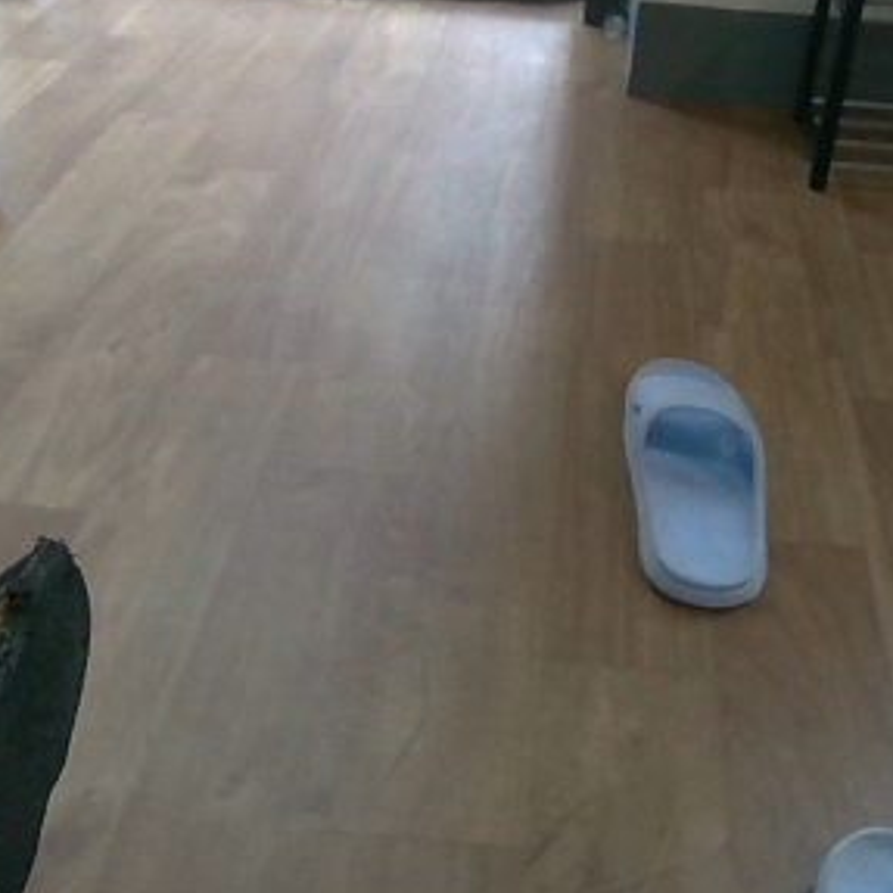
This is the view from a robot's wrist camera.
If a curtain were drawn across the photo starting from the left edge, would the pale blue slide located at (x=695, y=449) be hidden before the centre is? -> no
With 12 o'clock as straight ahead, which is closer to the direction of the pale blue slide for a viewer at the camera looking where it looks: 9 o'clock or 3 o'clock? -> 3 o'clock
